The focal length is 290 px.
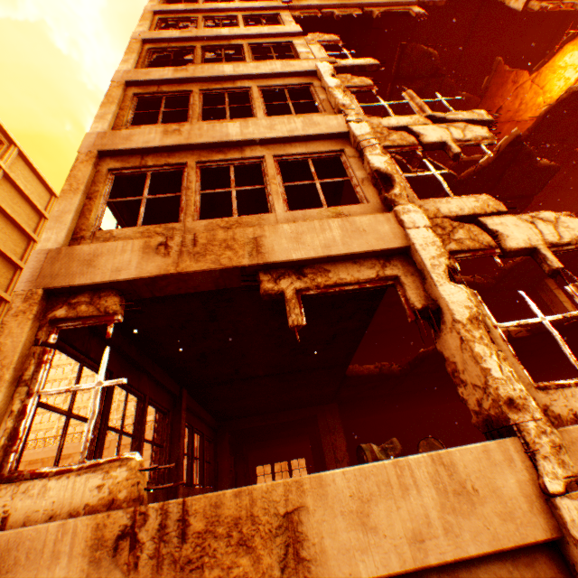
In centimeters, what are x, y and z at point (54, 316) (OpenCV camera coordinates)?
(-275, 32, 339)

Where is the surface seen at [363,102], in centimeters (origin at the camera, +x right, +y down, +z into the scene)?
(435, -1090, 1689)

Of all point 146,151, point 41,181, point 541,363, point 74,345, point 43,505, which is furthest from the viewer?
point 41,181

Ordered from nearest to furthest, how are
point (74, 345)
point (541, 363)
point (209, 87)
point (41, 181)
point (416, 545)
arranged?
point (416, 545) → point (74, 345) → point (209, 87) → point (541, 363) → point (41, 181)

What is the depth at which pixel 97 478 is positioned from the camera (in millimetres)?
2492

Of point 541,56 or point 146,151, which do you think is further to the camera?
point 541,56

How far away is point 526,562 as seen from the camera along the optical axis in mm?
2193

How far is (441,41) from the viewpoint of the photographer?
591 inches

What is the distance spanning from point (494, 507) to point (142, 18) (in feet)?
47.8

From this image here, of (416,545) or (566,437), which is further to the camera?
(566,437)

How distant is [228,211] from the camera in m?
6.98

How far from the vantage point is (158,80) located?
272 inches

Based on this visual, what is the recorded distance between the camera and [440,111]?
49.2 feet

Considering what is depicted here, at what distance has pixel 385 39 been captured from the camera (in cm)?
1457

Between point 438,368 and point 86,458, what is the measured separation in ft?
35.7

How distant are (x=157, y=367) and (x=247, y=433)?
421 inches

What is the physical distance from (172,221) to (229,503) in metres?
6.19

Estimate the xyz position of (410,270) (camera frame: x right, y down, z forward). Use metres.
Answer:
(1.60, -0.24, 3.81)

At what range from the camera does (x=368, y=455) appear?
578cm

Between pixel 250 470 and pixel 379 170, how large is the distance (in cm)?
2392

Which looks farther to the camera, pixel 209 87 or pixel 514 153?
pixel 514 153

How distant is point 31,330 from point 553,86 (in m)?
22.9

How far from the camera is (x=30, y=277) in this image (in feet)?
11.6
